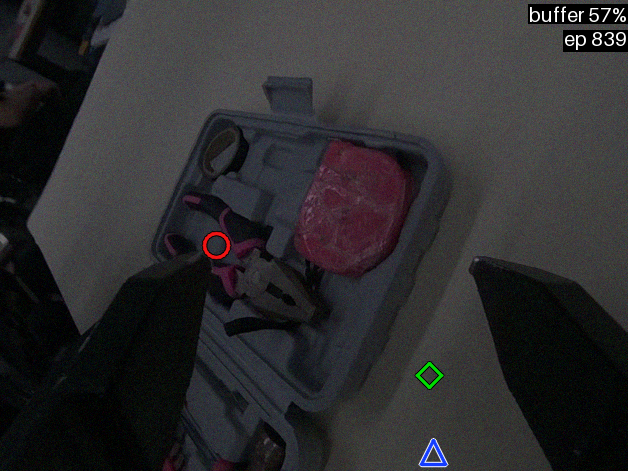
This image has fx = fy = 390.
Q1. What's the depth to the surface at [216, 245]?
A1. 24.8 centimeters.

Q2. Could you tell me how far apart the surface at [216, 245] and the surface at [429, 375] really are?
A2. 15.6 centimeters.

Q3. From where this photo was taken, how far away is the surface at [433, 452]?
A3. 13.4 centimeters.

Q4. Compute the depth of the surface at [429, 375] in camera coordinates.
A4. 14.3 centimeters.

